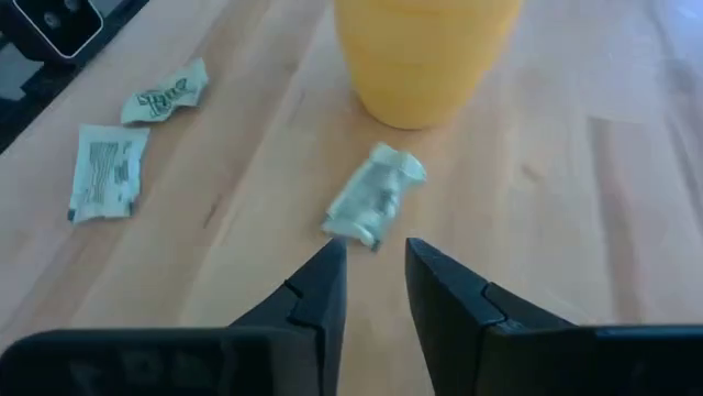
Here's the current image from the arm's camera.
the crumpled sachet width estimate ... 1.1 in
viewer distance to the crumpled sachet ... 6.7 in
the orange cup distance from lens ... 5.7 in
